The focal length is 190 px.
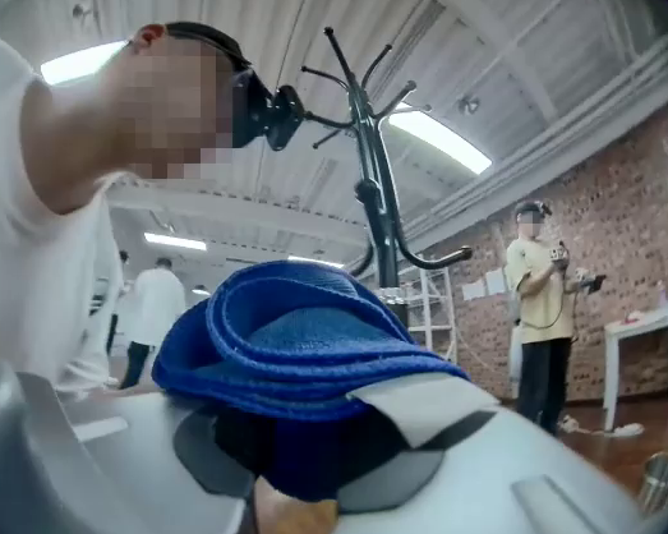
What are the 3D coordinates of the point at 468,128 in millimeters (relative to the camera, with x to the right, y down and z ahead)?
(1467, -1490, 1632)

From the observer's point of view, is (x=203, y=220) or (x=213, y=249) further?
(x=213, y=249)

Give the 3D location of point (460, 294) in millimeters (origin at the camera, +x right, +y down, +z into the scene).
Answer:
(1750, 362, 2428)

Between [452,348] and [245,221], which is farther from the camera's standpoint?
[245,221]

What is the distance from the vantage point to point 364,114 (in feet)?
1.221

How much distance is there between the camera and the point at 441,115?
1.563 metres

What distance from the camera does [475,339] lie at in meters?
2.081

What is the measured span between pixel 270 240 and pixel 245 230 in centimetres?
62.5

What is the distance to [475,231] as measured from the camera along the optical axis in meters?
2.338

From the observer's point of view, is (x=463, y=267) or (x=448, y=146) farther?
(x=463, y=267)

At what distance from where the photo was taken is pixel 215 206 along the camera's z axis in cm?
255.4

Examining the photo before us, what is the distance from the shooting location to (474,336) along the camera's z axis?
2.109m

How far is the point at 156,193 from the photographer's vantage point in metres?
2.169

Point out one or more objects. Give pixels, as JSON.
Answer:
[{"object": "cloth", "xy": [286, 350]}]

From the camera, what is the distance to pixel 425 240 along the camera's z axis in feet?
10.252

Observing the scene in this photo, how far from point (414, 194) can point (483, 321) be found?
199.5cm

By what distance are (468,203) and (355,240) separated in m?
1.884

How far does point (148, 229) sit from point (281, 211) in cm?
330.9
